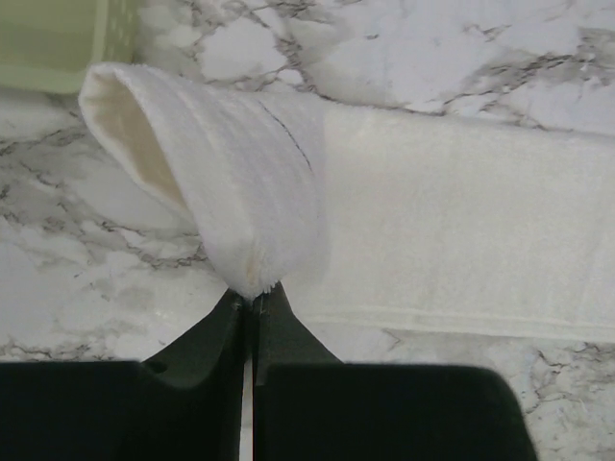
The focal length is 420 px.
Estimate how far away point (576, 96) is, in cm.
30.3
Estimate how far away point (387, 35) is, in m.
0.288
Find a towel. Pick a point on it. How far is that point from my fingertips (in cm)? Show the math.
Where the fingertips would meet: pixel (254, 287), depth ≈ 14.9 cm
Towel: pixel (428, 223), depth ≈ 31.2 cm
Ahead = object depth - fingertip depth = 31.2 - 14.9 = 16.3 cm
Right of the fingertips ≈ 12.2 cm
Down from the fingertips ≈ -2.8 cm
Distance = sqrt(ahead^2 + right^2 + down^2) = sqrt(16.3^2 + 12.2^2 + (-2.8)^2) = 20.6 cm
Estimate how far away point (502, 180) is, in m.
0.310
